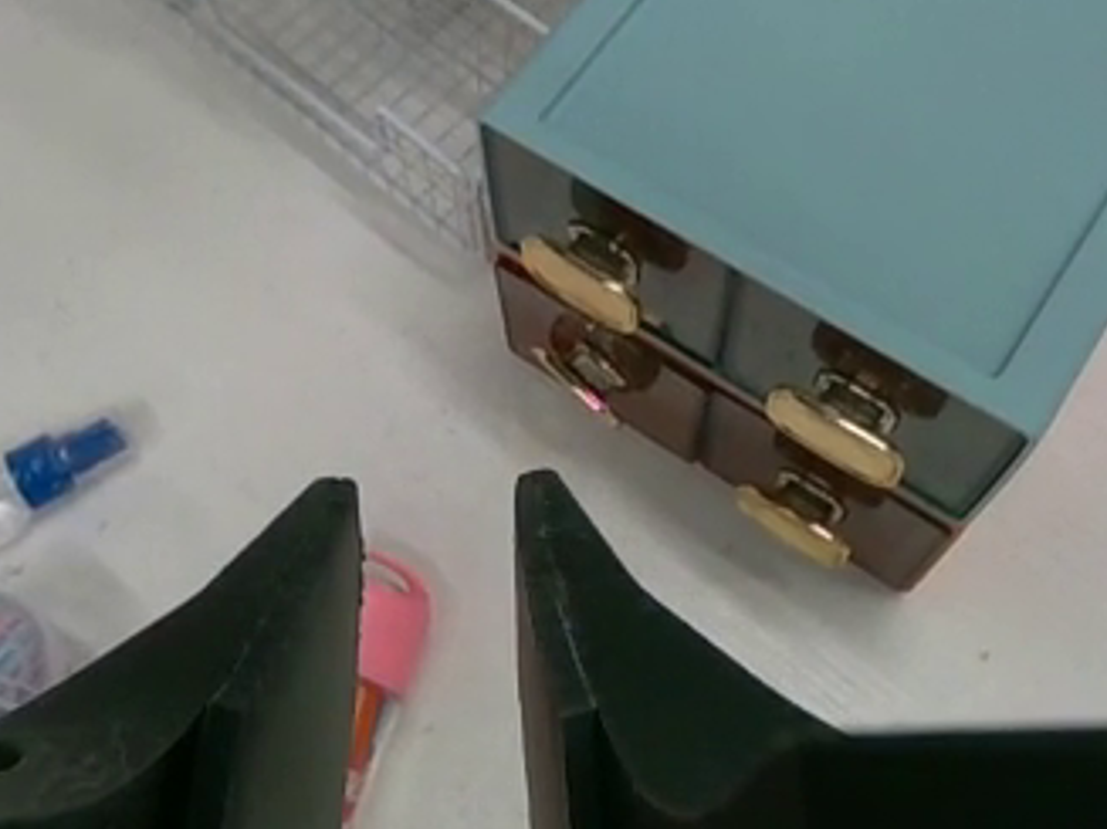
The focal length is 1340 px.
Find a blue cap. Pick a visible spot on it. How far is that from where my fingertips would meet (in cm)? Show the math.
Where the fingertips would meet: pixel (437, 504), depth ≈ 14.9 cm
Blue cap: pixel (45, 465), depth ≈ 45.9 cm
Forward = object depth - fingertip depth = 45.9 - 14.9 = 31.0 cm
Right of the fingertips ≈ -14.6 cm
Down from the fingertips ≈ 2.7 cm
Total distance = √(forward² + right² + down²) = √(31.0² + (-14.6)² + 2.7²) = 34.4 cm
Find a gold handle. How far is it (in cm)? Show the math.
Position in the image: (810, 424)
Opposite edges: (765, 403), (901, 471)
Size in pixels = √((901 - 765)² + (471 - 403)²) = 152 px
Actual size ≈ 3.8 cm
Depth = focal length × actual size / size in pixels = 1340 × 3.8 / 152 = 33.5 cm
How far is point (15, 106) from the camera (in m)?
0.557
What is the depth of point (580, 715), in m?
0.084
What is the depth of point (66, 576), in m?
0.466
